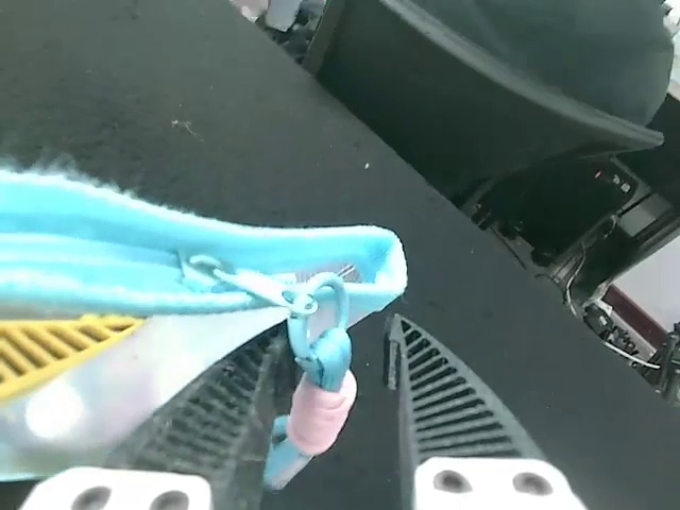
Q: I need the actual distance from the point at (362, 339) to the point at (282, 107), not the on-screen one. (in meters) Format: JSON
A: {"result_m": 0.262}
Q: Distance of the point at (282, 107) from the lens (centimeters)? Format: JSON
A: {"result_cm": 49.3}
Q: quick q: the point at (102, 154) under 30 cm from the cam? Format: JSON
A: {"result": false}
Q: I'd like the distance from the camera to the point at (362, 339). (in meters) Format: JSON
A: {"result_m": 0.358}
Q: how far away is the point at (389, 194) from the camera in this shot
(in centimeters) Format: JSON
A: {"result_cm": 47.0}
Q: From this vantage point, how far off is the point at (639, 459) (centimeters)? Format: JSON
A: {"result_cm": 38.5}
